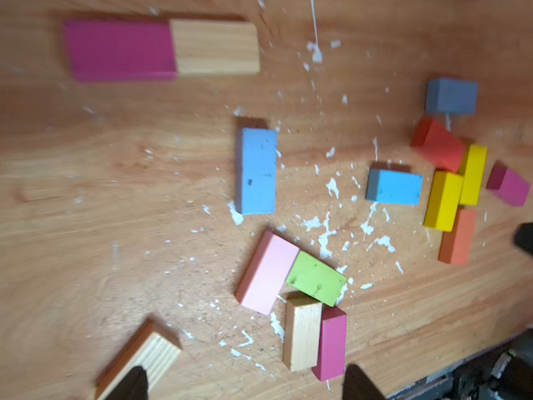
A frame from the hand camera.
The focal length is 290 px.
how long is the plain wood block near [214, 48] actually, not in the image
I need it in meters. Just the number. 0.059
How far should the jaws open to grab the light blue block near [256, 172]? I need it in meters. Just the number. 0.031
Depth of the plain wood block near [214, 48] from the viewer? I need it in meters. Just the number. 0.194
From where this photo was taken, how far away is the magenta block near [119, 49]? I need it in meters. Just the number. 0.173
